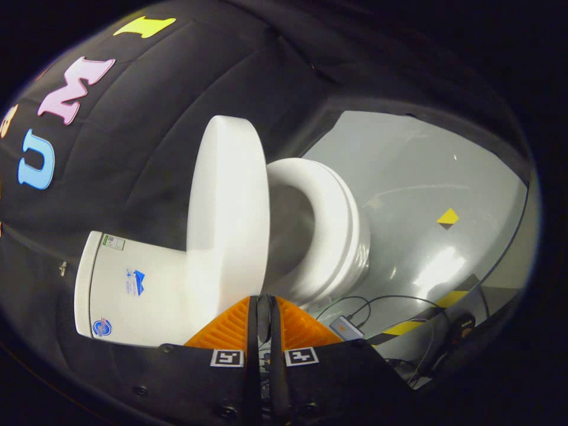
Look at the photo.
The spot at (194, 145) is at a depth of 72.9 cm.
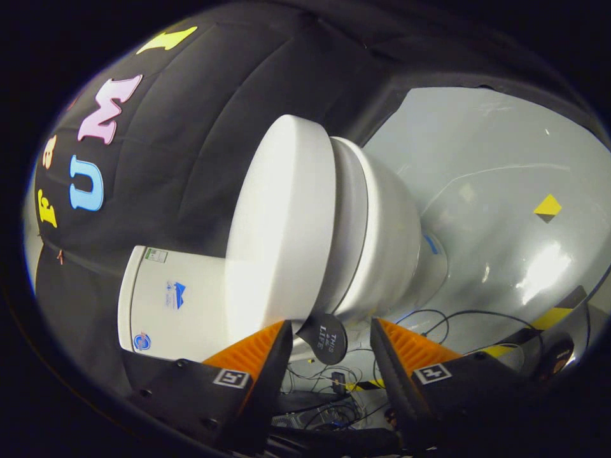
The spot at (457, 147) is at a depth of 43.0 cm.
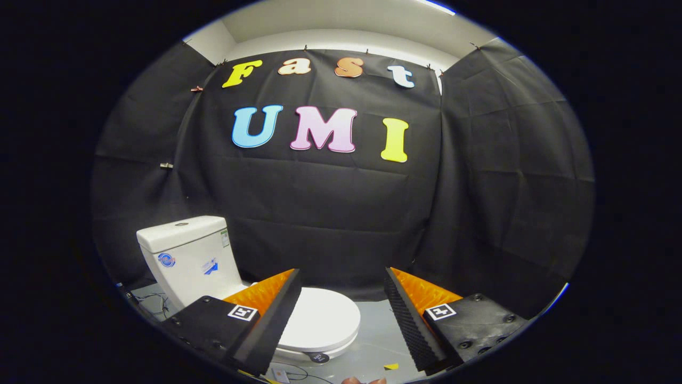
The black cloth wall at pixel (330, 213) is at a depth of 94.4 cm.
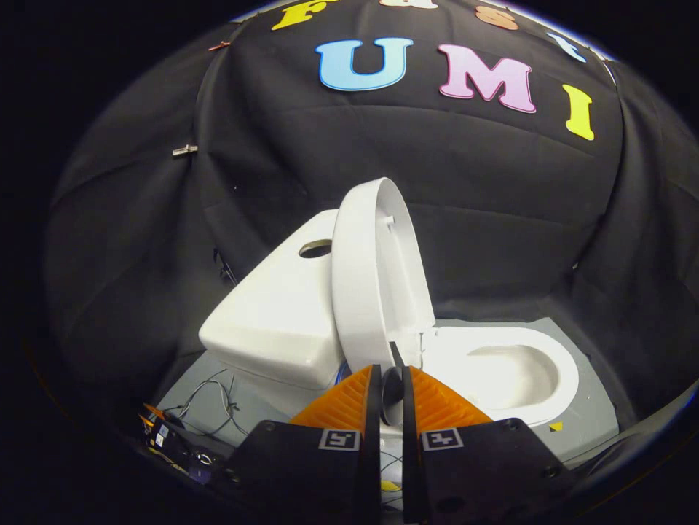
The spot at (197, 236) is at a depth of 83.9 cm.
